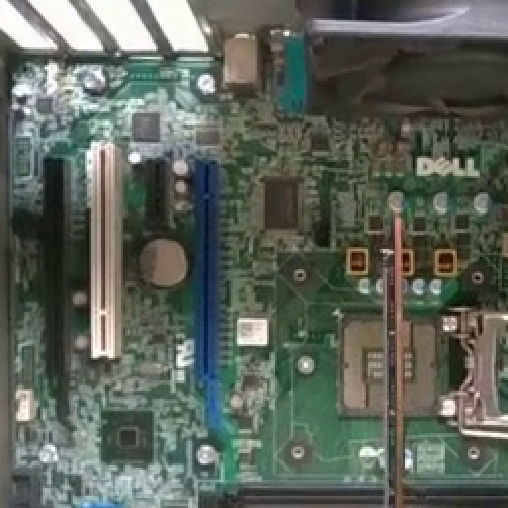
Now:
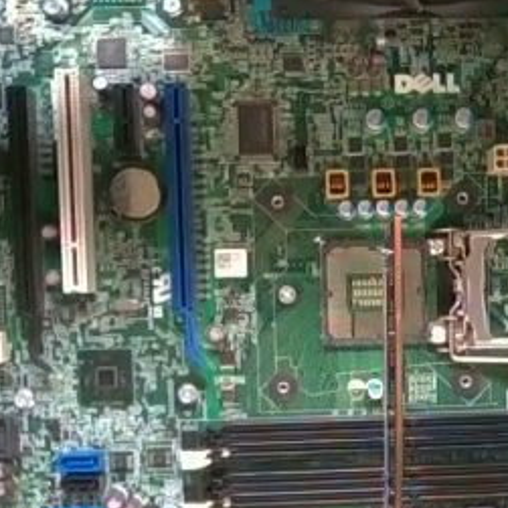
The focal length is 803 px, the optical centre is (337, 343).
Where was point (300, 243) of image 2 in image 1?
[320, 316]
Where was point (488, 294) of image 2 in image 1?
[498, 370]
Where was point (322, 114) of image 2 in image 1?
[346, 192]
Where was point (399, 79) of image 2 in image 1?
[421, 162]
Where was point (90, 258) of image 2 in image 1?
[118, 324]
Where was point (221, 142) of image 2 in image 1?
[248, 216]
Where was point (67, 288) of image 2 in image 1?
[95, 353]
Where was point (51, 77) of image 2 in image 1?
[87, 148]
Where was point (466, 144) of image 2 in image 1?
[483, 226]
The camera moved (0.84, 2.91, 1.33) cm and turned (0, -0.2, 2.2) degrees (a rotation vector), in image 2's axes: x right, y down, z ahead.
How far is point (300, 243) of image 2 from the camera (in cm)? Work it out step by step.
In image 1: (320, 316)
Lens distortion: small
With the camera's turn undone = (320, 316) rotated by (0, 0.2, -2.2) degrees = (322, 317)
Shift in y = 317 − 243 = 74 px
Pixels from centre = 317 − 343 = -26 px
Depth = (focal length × move down − pixels from centre × move ahead) / shift = (803 × 2.91 − (-26) × 1.33) / 74 = (2336.73 − (-34.58)) / 74 = 2371.31 / 74 = 32.0 cm
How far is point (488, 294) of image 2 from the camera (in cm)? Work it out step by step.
In image 1: (498, 370)
Lens distortion: small
With the camera's turn undone = (498, 370) rotated by (0, 0.2, -2.2) degrees = (502, 364)
Shift in y = 364 − 294 = 70 px
Pixels from centre = 364 − 343 = 21 px
Depth = (focal length × move down − pixels from centre × move ahead) / shift = (803 × 2.91 − 21 × 1.33) / 70 = (2336.73 − 27.93) / 70 = 2308.8 / 70 = 33.0 cm
